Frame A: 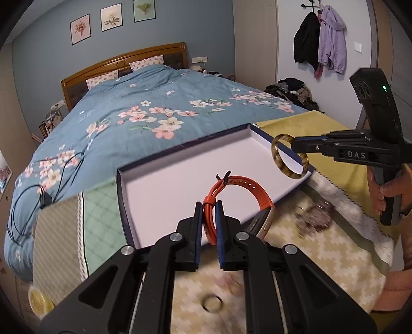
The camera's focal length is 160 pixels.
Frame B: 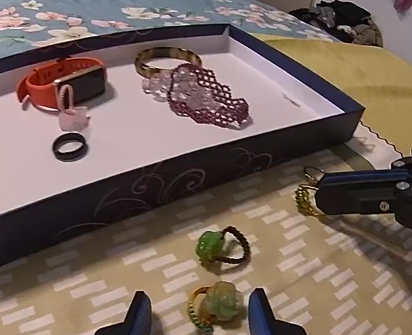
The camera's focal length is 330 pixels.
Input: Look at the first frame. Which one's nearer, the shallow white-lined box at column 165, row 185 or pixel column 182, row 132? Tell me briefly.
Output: Closer: the shallow white-lined box at column 165, row 185
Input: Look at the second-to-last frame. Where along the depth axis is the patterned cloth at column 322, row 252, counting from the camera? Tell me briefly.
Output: Maybe 15.0 centimetres.
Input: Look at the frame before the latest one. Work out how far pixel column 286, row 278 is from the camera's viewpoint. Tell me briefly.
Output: 4.7 centimetres from the camera.
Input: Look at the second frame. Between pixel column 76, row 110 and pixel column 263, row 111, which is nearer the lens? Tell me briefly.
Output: The nearer one is pixel column 76, row 110.
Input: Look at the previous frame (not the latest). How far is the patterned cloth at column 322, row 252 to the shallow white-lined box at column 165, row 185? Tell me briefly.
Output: About 26.8 centimetres.
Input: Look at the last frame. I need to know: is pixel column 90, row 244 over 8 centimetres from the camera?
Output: yes
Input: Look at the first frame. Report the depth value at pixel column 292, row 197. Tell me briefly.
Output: Looks like 22.7 centimetres.
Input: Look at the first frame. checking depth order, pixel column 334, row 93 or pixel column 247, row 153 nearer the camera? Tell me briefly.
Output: Pretty sure it's pixel column 247, row 153.
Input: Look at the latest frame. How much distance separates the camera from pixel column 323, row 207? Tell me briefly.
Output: Maybe 17.0 centimetres.
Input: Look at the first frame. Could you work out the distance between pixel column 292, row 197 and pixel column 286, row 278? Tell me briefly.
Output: They're about 20.9 centimetres apart.
